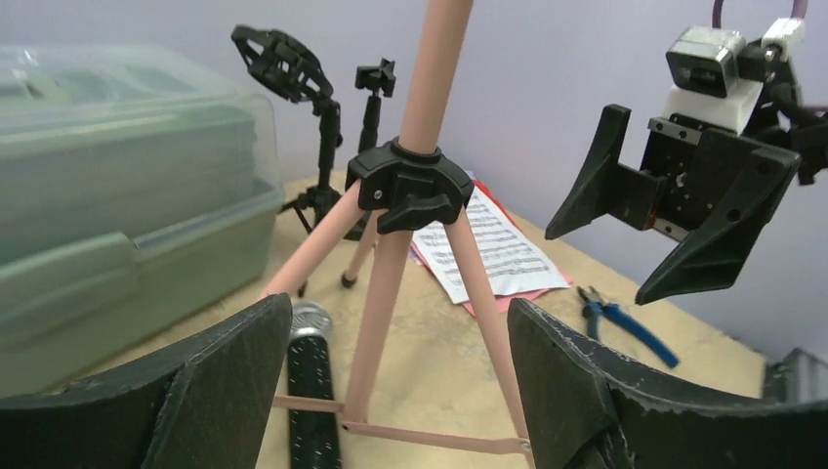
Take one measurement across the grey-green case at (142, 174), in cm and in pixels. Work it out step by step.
Actual size: about 28.8 cm
Edge pixels: (142, 46), (142, 337)
Apparent size = 337 - 46 = 291 px
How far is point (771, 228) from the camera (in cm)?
59.7
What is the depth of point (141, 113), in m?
0.317
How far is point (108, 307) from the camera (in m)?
0.329
